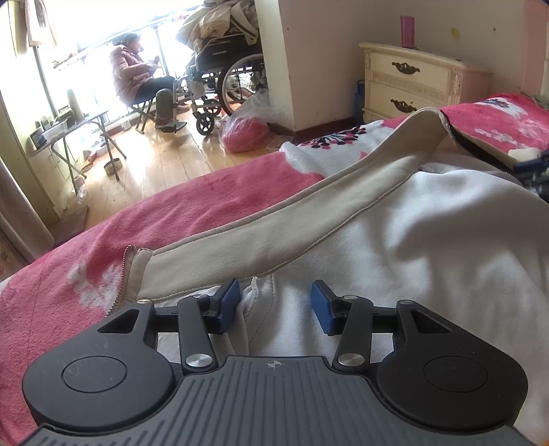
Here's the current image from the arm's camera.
Okay, the seated person at (134, 69) versus the cream nightstand at (411, 82): which one's closer to the camera?
(1) the seated person (2) the cream nightstand
Answer: (2)
which is deeper the red bag at (243, 132) or the white fleece-lined jacket at (394, 219)
(1) the white fleece-lined jacket (2) the red bag
Answer: (2)
What depth would a depth sensor at the camera report for the wheelchair at (223, 79)?
(1) 1386 millimeters (2) 2111 millimeters
Answer: (1)
Which is nearest the camera out of the folding table at (75, 126) and the pink blanket at (192, 205)?
(1) the folding table (2) the pink blanket
Answer: (2)
please estimate depth for the point at (103, 160)
(1) 504 millimeters (2) 1747 millimeters (3) 938 millimeters (4) 3253 millimeters
Answer: (2)
Which one is deeper in the image, the point at (479, 266) or the point at (415, 349)?
(1) the point at (479, 266) (2) the point at (415, 349)
Answer: (1)
Do you think the point at (423, 391) or the point at (322, 154) is closer to the camera?
(1) the point at (322, 154) (2) the point at (423, 391)
Answer: (2)
Is the point at (415, 89) nearer the camera than the point at (266, 102), or is it the reverse?
(1) the point at (266, 102) (2) the point at (415, 89)
Answer: (2)
